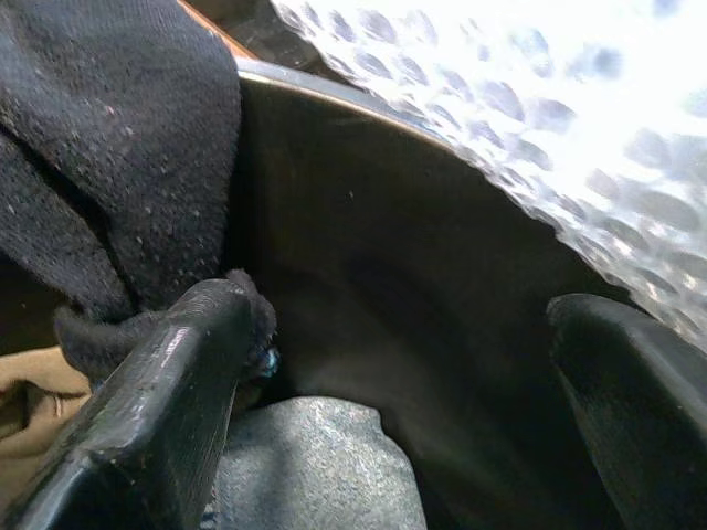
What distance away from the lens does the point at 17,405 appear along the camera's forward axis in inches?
6.94

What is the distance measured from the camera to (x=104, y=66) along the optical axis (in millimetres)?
106

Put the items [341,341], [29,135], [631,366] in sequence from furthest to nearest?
1. [341,341]
2. [29,135]
3. [631,366]

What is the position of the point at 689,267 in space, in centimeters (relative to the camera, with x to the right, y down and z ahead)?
(5.5, 0.1, 7.4)

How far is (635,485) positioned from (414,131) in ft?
0.302

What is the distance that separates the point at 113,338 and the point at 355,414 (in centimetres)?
14.0

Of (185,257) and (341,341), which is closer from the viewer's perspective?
(185,257)

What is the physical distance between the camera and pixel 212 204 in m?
0.129

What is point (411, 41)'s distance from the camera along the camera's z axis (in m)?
0.086

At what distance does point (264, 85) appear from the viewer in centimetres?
12.6

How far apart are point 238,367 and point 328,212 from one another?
76 millimetres

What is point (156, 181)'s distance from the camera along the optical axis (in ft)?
0.375

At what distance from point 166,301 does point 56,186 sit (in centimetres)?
4.1

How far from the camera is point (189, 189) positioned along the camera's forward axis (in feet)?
0.400

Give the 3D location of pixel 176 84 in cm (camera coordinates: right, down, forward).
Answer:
(-4.7, -4.6, 11.5)

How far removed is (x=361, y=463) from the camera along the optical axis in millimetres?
232

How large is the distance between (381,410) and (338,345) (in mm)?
45

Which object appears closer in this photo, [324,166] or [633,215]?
[633,215]

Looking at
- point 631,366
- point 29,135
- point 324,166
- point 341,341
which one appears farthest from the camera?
point 341,341

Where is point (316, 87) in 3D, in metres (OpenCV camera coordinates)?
(-0.012, -0.050, 0.127)

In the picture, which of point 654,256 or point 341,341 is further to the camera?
point 341,341

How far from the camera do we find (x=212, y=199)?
12.9cm
